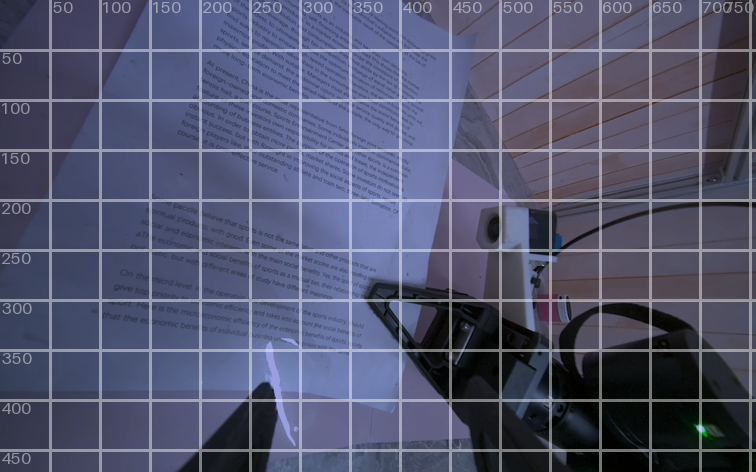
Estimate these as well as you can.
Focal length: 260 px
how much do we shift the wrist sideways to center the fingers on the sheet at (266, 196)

66 mm left

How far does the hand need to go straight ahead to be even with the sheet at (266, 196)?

108 mm

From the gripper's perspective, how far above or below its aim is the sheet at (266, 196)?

36 mm up

